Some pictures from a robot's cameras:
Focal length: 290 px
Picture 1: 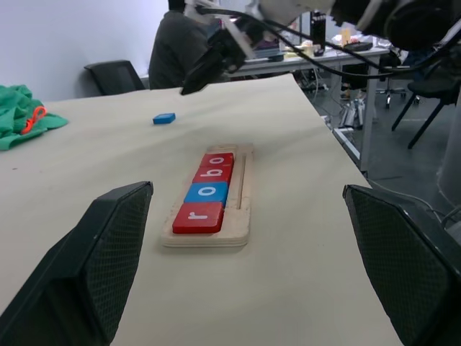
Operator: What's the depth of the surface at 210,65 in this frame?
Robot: 35.8 cm.
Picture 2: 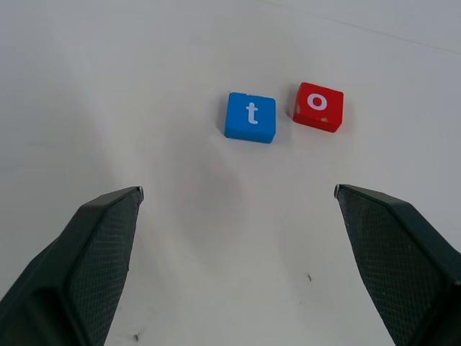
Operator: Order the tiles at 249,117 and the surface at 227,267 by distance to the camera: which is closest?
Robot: The surface at 227,267.
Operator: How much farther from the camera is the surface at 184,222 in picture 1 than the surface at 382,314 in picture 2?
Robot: 11.1 cm.
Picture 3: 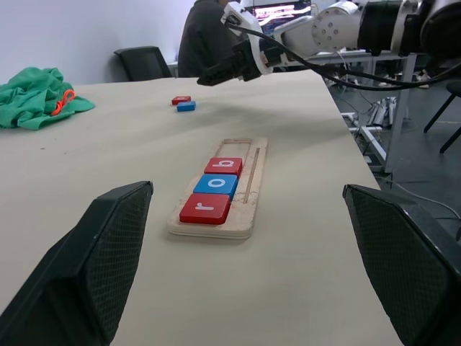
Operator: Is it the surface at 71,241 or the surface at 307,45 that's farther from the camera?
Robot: The surface at 307,45.
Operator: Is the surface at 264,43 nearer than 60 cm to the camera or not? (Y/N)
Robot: Y.
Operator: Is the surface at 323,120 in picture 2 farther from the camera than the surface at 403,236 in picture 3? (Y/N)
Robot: Y.
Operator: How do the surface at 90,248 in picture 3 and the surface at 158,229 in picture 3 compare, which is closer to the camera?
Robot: The surface at 90,248 in picture 3.
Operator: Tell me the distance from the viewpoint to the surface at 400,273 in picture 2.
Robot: 6.8 cm.
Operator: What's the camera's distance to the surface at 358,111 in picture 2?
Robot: 21.4 cm.
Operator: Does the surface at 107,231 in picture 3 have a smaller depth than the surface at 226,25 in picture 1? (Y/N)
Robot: Y.
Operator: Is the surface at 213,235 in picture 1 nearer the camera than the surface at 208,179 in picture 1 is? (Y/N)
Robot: Y.
